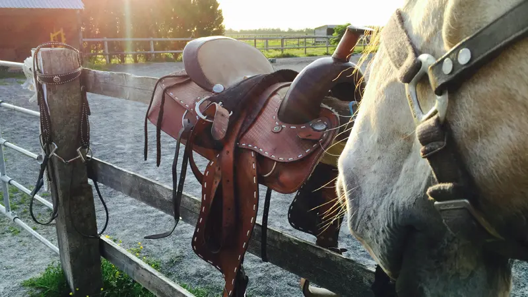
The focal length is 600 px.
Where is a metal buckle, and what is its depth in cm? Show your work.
Location: (414, 94)
Edge pixels: (420, 55), (428, 119)
Span in pixels = sqrt((428 - 420)^2 + (119 - 55)^2) = 64 px
Actual span ≈ 6.5 cm
Distance = focal length * actual span / span in pixels = 600 * 6.5 / 64 = 60.9 cm
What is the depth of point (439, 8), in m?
0.602
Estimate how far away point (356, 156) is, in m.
0.668
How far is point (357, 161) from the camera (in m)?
0.666
